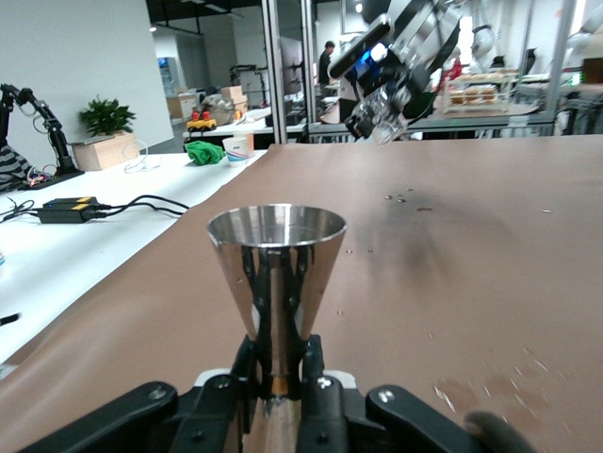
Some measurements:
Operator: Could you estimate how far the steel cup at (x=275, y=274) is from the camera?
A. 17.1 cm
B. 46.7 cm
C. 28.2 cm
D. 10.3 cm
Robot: D
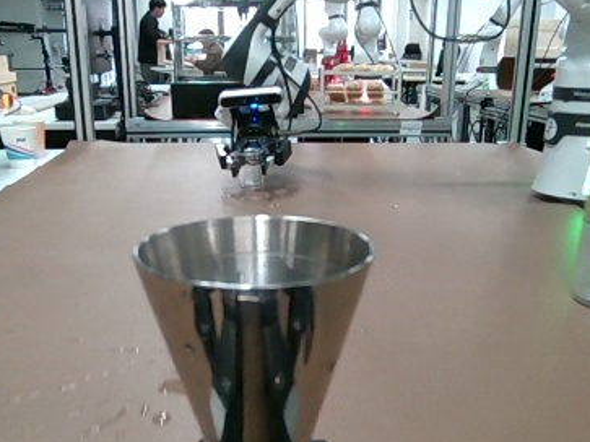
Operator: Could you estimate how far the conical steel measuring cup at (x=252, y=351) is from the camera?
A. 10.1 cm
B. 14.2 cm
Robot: A
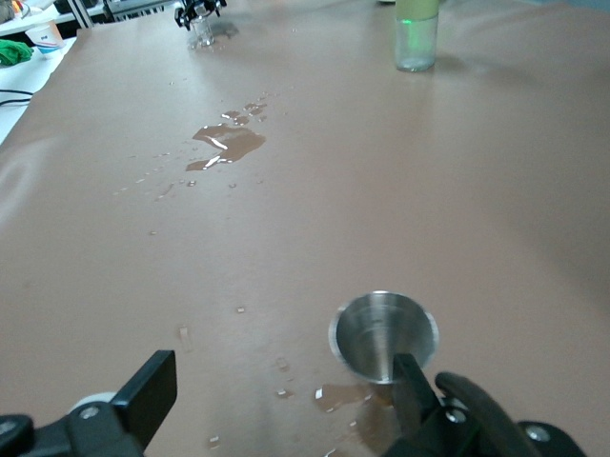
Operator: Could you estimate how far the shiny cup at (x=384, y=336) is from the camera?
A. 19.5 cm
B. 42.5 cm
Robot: A
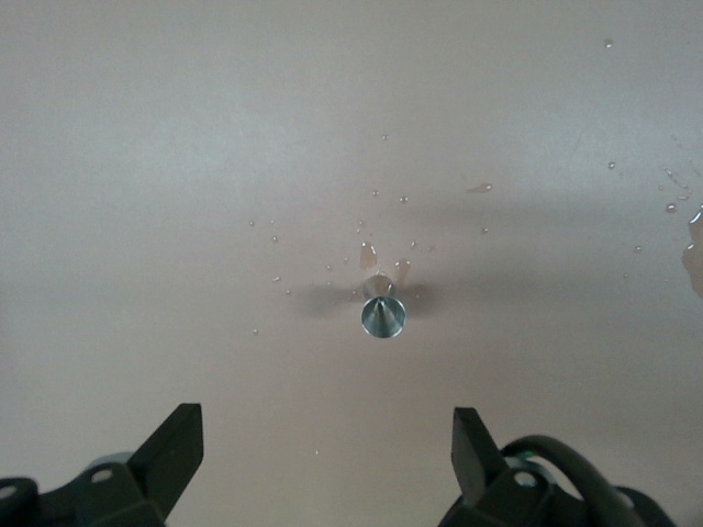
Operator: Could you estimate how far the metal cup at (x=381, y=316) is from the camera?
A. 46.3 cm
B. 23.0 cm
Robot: A
